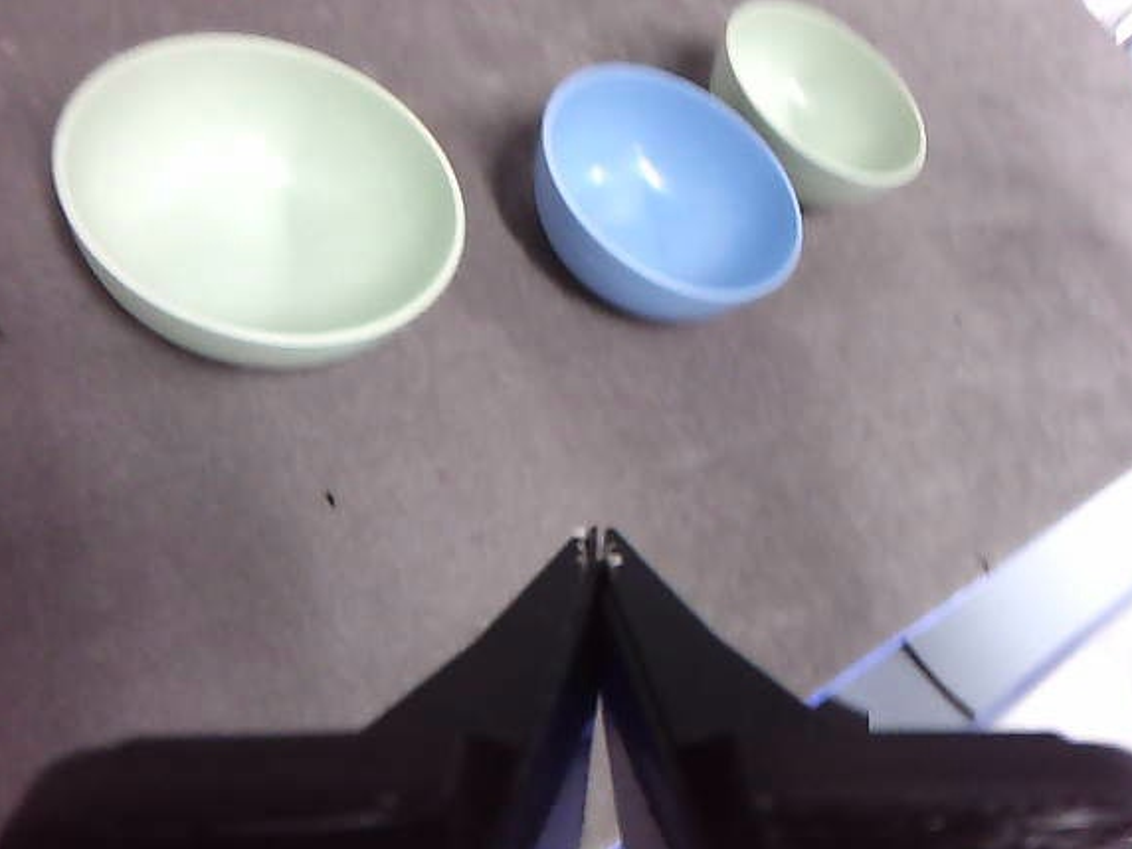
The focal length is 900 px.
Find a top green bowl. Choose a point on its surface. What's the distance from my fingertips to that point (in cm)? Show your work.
Where the fingertips would meet: at (596, 560), depth ~ 13.3 cm
Top green bowl: at (826, 99), depth ~ 58.2 cm
Forward = object depth - fingertip depth = 58.2 - 13.3 = 44.9 cm
Right of the fingertips ~ 14.8 cm
Down from the fingertips ~ -20.8 cm
Distance = sqrt(forward**2 + right**2 + down**2) = sqrt(44.9**2 + 14.8**2 + (-20.8)**2) = 51.6 cm
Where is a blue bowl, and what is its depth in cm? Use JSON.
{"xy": [667, 204], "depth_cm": 47.4}
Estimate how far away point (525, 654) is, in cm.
9.3
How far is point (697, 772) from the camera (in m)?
0.067
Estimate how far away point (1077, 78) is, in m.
0.823
